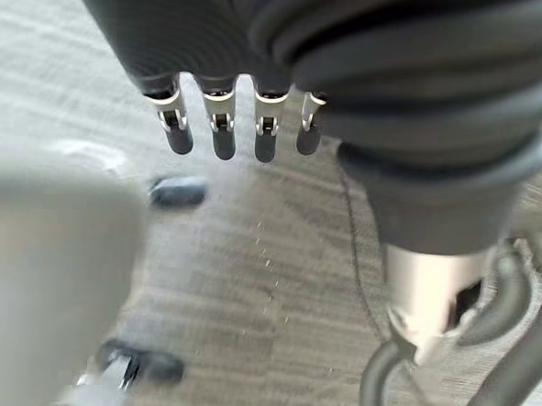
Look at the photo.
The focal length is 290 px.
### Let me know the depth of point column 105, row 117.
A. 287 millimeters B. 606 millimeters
B

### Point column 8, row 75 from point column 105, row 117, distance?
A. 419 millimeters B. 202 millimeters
B

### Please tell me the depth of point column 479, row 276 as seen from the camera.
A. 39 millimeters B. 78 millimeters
B

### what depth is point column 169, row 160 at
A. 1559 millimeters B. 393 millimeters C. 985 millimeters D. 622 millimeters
D

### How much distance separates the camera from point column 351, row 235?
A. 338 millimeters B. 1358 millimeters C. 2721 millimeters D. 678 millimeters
D

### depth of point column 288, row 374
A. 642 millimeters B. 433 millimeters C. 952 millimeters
A

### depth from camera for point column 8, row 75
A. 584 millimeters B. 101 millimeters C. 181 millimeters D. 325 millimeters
A

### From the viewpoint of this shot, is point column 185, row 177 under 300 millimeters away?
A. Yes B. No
B

